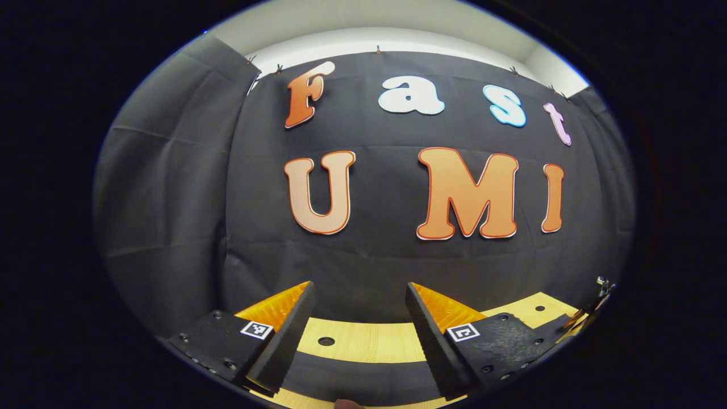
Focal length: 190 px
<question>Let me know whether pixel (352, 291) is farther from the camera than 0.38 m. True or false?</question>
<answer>True</answer>
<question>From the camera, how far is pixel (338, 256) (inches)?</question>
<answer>Approximately 23.8 in</answer>
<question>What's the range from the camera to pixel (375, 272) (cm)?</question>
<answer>Approximately 56.2 cm</answer>
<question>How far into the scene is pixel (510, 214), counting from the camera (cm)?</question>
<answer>Approximately 45.5 cm</answer>
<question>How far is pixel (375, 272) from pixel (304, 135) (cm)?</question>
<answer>Approximately 63.6 cm</answer>
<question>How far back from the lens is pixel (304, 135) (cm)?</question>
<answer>Approximately 64.4 cm</answer>
